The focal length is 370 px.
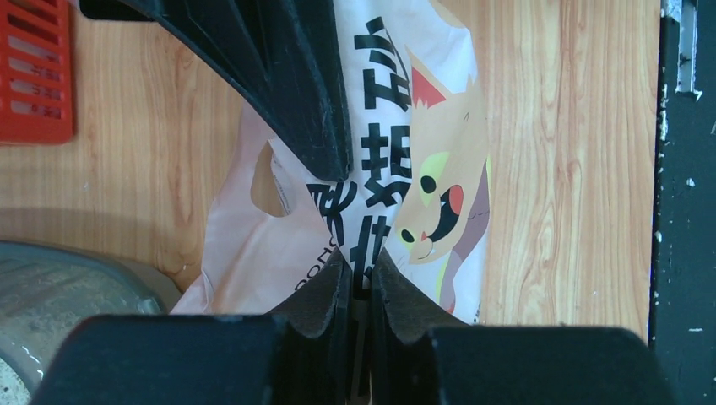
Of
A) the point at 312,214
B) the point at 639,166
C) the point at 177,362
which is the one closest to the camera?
the point at 177,362

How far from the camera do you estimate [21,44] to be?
25.2 cm

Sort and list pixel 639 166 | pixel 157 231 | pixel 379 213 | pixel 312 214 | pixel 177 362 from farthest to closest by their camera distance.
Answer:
1. pixel 157 231
2. pixel 639 166
3. pixel 312 214
4. pixel 379 213
5. pixel 177 362

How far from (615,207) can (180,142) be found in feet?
1.12

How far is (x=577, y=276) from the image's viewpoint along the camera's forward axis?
0.27 m

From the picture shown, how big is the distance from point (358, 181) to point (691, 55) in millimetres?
289

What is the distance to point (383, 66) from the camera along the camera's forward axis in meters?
0.11

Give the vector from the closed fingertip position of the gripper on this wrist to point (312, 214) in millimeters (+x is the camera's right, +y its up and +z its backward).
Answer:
(-23, 13, -24)

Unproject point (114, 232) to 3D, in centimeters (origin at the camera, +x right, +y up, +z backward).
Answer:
(-21.0, -2.2, -30.3)

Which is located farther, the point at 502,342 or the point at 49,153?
the point at 49,153

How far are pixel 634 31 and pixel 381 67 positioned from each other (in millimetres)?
256

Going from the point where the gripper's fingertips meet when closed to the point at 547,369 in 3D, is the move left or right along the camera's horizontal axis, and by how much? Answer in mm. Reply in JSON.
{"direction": "right", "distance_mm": 18}

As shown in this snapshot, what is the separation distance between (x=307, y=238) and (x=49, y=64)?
0.26 m

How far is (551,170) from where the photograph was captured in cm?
26.9

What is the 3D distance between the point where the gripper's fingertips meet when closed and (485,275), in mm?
160

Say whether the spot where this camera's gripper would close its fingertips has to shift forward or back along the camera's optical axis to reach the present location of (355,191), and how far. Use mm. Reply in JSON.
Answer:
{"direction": "back", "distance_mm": 31}

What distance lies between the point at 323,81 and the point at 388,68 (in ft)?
0.08

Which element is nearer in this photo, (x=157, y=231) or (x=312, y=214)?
(x=312, y=214)

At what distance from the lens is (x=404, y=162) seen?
11.8 centimetres

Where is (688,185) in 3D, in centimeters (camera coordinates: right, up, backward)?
(23.2, 1.5, -25.8)

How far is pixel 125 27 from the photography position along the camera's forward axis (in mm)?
298

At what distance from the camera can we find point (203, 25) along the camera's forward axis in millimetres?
114

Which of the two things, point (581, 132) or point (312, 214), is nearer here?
point (312, 214)

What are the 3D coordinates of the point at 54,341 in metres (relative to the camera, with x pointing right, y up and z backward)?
(-0.161, -0.070, -0.187)

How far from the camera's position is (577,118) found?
26.6 cm

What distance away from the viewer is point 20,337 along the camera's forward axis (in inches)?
7.14

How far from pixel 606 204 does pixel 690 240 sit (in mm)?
62
